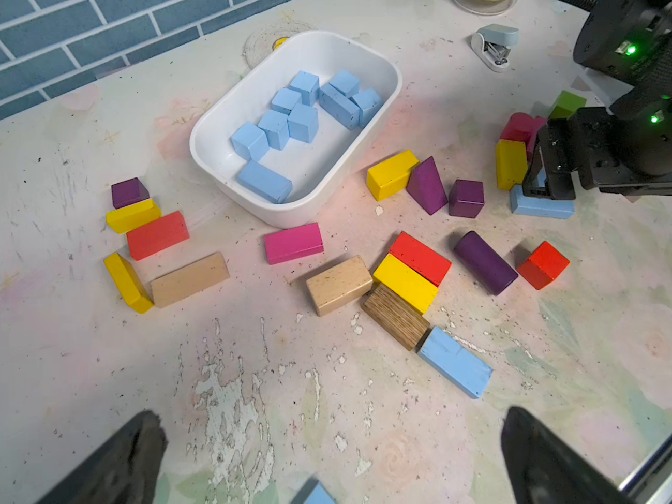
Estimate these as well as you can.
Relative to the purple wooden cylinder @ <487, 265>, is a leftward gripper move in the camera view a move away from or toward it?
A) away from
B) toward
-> A) away from
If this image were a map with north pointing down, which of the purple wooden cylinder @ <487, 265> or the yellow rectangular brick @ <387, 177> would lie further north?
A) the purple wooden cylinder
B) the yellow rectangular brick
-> A) the purple wooden cylinder
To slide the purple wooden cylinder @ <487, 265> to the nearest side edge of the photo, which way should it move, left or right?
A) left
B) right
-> B) right
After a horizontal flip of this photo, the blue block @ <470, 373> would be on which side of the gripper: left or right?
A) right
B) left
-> B) left
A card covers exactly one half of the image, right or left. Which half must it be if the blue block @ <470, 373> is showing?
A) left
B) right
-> A) left
